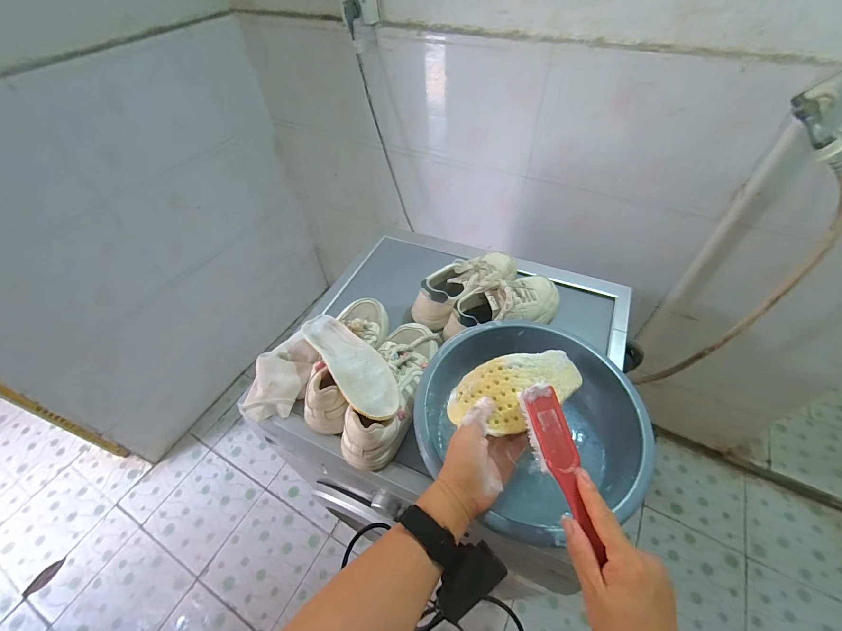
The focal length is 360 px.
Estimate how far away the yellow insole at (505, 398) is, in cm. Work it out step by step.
Edges: (457, 425), (557, 350)
Physical size across the line of sight ≈ 15.2 cm
Size in the image = √((557 - 457)² + (425 - 350)²) = 125 px
Depth = focal length · physical size / size in the image = 360 · 15.2 / 125 = 43.8 cm
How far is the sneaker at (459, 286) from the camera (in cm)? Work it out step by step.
Edges: (413, 321), (507, 254)
Physical size across the line of sight ≈ 22.7 cm
Size in the image = √((507 - 413)² + (321 - 254)²) = 115 px
Depth = focal length · physical size / size in the image = 360 · 22.7 / 115 = 71.1 cm
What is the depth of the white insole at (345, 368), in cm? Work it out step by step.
Edges: (321, 314), (391, 418)
Physical size across the line of sight ≈ 19.8 cm
Size in the image = √((391 - 321)² + (418 - 314)²) = 125 px
Depth = focal length · physical size / size in the image = 360 · 19.8 / 125 = 57.0 cm
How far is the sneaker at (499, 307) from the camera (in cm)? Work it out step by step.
Edges: (450, 314), (559, 296)
Physical size across the line of sight ≈ 20.5 cm
Size in the image = √((559 - 450)² + (314 - 296)²) = 110 px
Depth = focal length · physical size / size in the image = 360 · 20.5 / 110 = 67.1 cm
